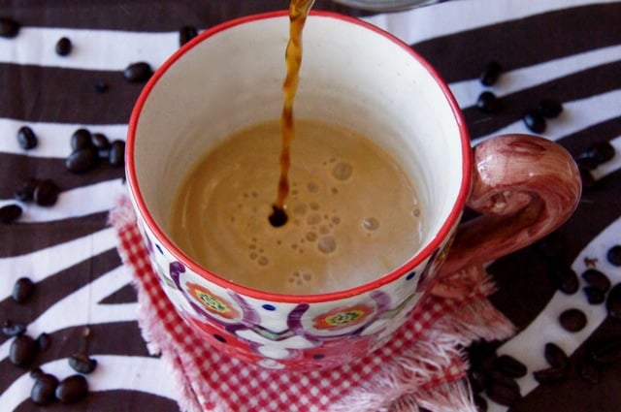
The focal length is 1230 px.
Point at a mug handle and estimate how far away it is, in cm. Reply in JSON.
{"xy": [509, 206], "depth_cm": 34.3}
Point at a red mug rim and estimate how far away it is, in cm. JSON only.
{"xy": [300, 298], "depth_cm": 31.4}
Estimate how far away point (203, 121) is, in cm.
38.0
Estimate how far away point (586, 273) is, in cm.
40.5
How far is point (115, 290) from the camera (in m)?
0.402
